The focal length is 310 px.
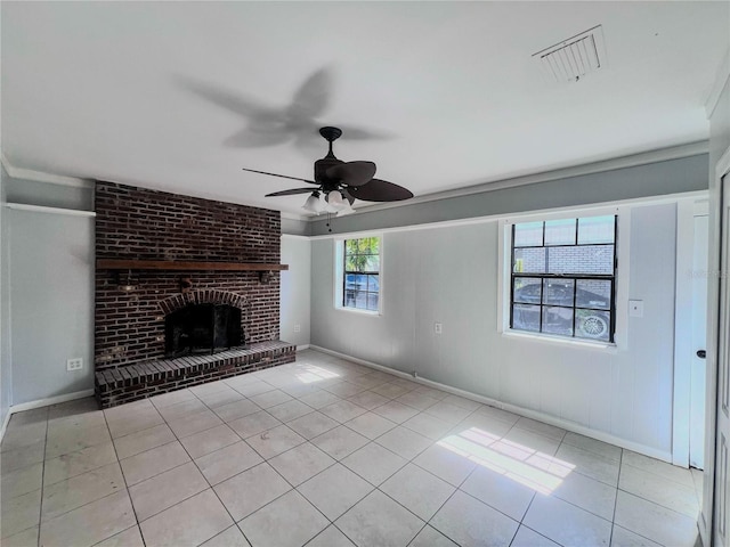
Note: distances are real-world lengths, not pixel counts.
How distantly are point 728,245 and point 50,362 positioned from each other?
562cm

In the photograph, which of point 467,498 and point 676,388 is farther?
point 676,388

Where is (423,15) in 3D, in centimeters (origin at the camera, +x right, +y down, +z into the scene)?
(23, -103, 124)

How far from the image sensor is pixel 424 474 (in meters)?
2.32

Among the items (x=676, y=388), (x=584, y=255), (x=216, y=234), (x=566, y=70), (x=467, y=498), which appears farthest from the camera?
(x=216, y=234)

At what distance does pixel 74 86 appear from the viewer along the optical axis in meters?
1.73

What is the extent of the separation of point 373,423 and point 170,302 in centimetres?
310

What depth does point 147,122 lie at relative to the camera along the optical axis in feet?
7.08

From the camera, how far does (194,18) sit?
126 centimetres

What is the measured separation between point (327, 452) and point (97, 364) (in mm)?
3048

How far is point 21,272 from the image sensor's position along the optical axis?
3.21m

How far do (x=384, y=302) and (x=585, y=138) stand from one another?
9.83 feet

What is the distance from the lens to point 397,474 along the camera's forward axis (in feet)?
7.59

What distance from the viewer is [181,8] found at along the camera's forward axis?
1.21 m

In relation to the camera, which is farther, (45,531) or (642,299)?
(642,299)

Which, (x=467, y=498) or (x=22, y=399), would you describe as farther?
(x=22, y=399)

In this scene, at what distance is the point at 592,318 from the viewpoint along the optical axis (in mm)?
2932

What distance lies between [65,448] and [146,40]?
3.13 meters

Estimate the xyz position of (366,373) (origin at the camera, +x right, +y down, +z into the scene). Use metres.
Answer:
(0.02, 1.45, 4.51)

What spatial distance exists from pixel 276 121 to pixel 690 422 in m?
3.83

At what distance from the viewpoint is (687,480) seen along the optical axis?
2.29 meters

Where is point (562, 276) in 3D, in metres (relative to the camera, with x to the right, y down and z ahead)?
(1.96, 0.03, 3.08)

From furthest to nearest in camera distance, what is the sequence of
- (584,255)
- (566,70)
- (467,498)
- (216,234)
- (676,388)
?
(216,234), (584,255), (676,388), (467,498), (566,70)
